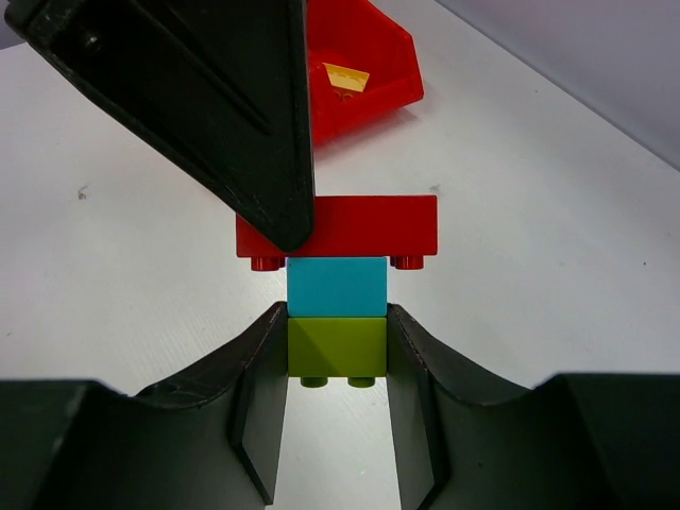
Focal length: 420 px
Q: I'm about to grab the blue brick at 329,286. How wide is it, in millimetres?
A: 18 millimetres
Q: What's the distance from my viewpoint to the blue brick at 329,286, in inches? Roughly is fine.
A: 5 inches
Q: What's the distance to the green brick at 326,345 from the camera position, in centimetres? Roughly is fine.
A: 13 centimetres
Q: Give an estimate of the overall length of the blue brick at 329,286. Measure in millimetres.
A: 31 millimetres
